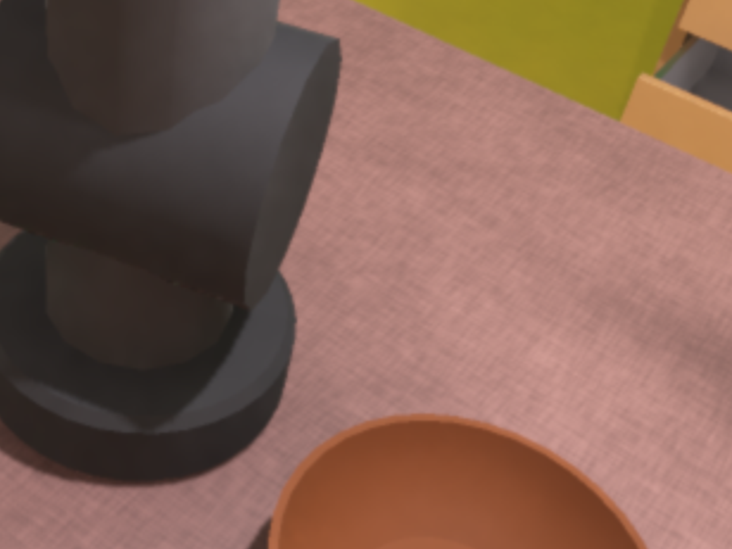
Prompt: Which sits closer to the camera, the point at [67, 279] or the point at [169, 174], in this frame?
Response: The point at [169, 174], by the look of it.

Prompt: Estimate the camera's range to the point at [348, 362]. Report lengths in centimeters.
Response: It's 49.1 cm away.

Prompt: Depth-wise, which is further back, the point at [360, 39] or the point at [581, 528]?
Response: The point at [360, 39] is farther.

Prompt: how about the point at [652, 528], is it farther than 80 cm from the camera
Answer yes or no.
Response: no

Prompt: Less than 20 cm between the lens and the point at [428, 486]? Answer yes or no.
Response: no

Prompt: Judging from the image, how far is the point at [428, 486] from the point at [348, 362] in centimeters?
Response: Roughly 7.2 cm.

